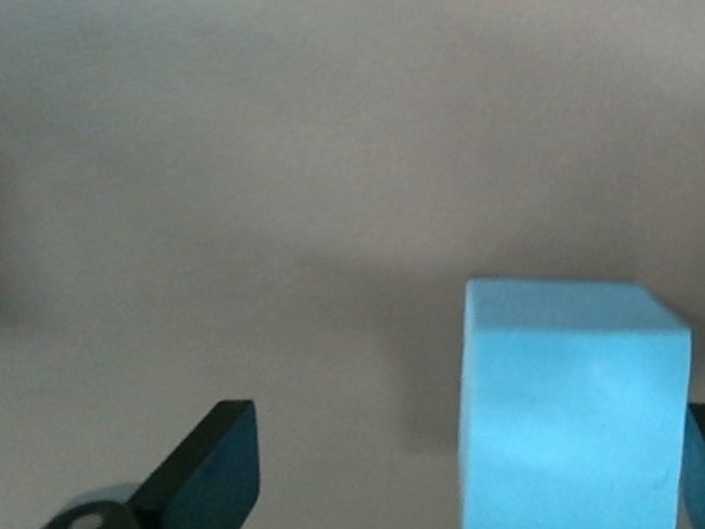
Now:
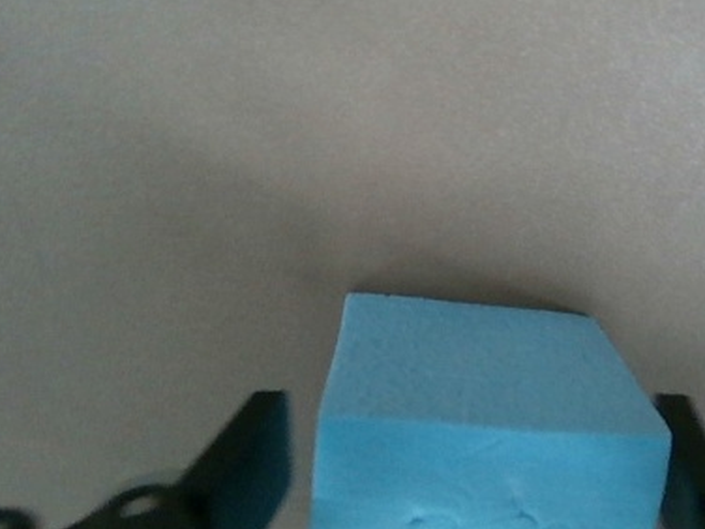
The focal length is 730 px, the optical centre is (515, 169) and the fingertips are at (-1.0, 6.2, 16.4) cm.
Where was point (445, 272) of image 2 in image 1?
[531, 263]
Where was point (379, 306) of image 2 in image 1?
[491, 289]
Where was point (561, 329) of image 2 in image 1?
[616, 289]
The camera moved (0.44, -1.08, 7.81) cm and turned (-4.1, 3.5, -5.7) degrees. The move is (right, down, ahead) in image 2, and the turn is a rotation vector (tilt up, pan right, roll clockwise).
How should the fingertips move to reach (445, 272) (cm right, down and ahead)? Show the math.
In image 1: (531, 263)
Lens distortion: small
Without the rotation = (531, 263) rotated by (4.1, -3.5, 5.7) degrees = (480, 209)
Shift in y = 209 - 272 = -63 px
Pixels from centre = 209 - 169 = 40 px
Depth = (focal length * move down - pixels from centre * move ahead) / shift = (730 * (-1.08) - 40 * 7.81) / (-63) = (-788.4 - 312.4) / (-63) = -1100.8 / (-63) = 17.5 cm
Right of the camera = (x - centre x) * depth / focal length = (445 - 515) * 17.5 / 730 = -1.7 cm
Down from the camera = (y - centre y) * depth / focal length = (272 - 169) * 17.5 / 730 = 2.5 cm
From the fingertips = (right, down, depth) - fingertips = (-1.7, 2.5, 17.5) - (-1.0, 6.2, 16.4) = (-0.7, -3.7, 1.1) cm
Would closing now pinch that exact spot? no
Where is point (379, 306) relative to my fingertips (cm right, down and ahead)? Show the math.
In image 1: (491, 289)
Lens distortion: small
Without the rotation = (491, 289) rotated by (4.1, -3.5, 5.7) degrees = (438, 231)
Shift in y = 231 - 306 = -75 px
Pixels from centre = 231 - 169 = 62 px
Depth = (focal length * move down - pixels from centre * move ahead) / shift = (730 * (-1.08) - 62 * 7.81) / (-75) = (-788.4 - 484.22) / (-75) = -1272.62 / (-75) = 17.0 cm
Right of the camera = (x - centre x) * depth / focal length = (379 - 515) * 17.0 / 730 = -3.2 cm
Down from the camera = (y - centre y) * depth / focal length = (306 - 169) * 17.0 / 730 = 3.2 cm
From the fingertips = (right, down, depth) - fingertips = (-3.2, 3.2, 17.0) - (-1.0, 6.2, 16.4) = (-2.2, -3.0, 0.6) cm
Would closing now pinch that exact spot? no
